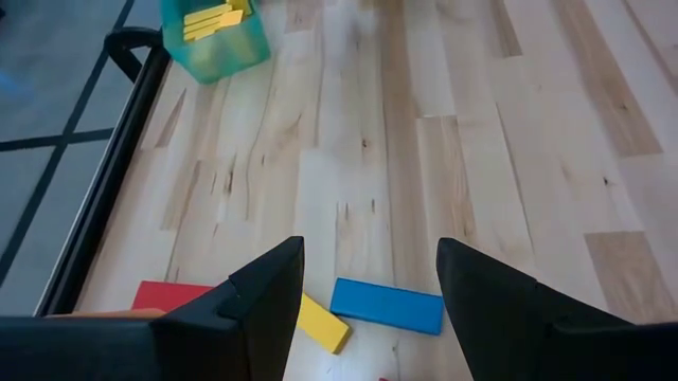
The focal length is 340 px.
Tell me which is closer to the gripper: the red block at (161, 295) or the narrow blue rectangular block at (396, 307). The narrow blue rectangular block
Tell me the distance between the camera and the yellow block at (321, 324). Approx. 28.3 cm
Is the yellow block at (321, 324) to your left, gripper-wise? Answer yes or no. Yes
How far vertically does the yellow block at (321, 324) sit from the gripper's forward line, in the gripper's own frame? Down by 14.3 cm
